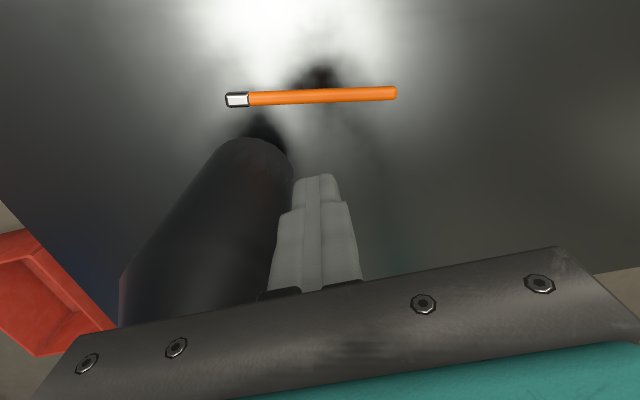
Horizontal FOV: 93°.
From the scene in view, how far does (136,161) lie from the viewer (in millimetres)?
337

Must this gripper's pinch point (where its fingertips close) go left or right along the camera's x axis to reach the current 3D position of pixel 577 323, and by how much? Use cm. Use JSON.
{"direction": "right", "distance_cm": 4.1}

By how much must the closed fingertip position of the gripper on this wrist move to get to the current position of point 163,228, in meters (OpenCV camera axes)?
(-0.097, 0.021, 0.037)

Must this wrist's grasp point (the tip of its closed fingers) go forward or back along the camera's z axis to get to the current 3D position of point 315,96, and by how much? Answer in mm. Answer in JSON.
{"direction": "forward", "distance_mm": 139}

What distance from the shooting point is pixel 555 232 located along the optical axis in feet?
1.299

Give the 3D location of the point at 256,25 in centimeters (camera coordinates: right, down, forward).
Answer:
(-5.7, -15.7, 27.2)

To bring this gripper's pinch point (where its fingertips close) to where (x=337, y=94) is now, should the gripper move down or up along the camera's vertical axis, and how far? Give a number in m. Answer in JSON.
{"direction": "up", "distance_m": 0.098}

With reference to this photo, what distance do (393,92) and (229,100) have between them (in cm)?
15.8

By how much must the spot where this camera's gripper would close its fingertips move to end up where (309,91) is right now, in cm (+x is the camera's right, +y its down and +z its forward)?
(-0.9, -10.1, 13.9)

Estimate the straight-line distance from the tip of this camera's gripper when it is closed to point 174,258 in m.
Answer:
0.087

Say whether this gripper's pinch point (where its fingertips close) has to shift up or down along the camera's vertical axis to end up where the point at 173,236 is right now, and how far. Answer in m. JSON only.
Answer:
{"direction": "down", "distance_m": 0.025}

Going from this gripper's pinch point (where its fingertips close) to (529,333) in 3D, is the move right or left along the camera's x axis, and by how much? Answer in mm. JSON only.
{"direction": "right", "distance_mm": 34}

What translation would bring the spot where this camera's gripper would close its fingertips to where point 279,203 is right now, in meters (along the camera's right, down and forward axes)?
(-0.033, 0.007, 0.104)

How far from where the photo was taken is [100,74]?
0.291 metres

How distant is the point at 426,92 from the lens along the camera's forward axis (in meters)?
0.304

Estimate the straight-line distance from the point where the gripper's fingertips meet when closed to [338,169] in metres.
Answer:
0.197

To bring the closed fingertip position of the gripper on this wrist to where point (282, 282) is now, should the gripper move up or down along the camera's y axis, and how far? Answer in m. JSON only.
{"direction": "down", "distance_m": 0.028}

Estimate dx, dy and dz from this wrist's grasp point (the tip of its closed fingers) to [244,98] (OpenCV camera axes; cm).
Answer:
(-7.1, -9.4, 13.8)

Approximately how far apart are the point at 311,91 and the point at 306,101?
0.034ft
